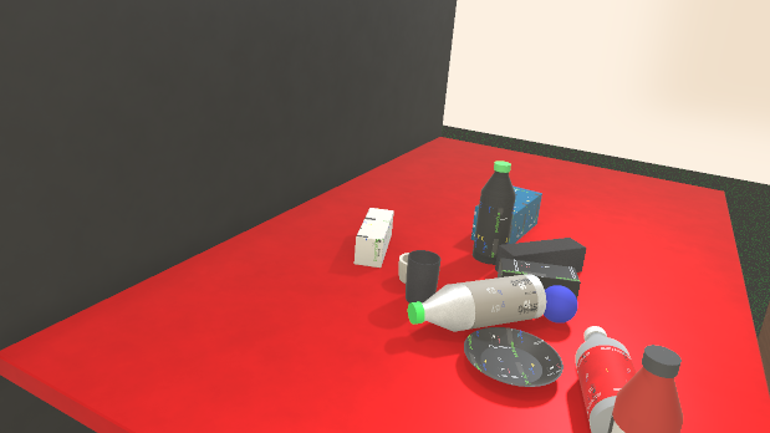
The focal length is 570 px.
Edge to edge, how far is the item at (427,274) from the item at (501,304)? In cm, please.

3

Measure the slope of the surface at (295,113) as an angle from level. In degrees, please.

90

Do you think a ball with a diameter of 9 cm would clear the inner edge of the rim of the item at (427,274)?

no

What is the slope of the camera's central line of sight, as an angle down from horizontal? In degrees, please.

22

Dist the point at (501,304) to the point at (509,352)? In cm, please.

7

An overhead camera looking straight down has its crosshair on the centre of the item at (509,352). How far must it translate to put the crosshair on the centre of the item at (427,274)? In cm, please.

20

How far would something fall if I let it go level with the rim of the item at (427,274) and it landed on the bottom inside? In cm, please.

7

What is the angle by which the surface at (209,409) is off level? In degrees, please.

0

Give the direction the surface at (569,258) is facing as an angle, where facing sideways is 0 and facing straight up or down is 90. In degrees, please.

0

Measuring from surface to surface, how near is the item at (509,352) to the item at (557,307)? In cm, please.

7

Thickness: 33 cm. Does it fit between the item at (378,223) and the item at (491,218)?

no

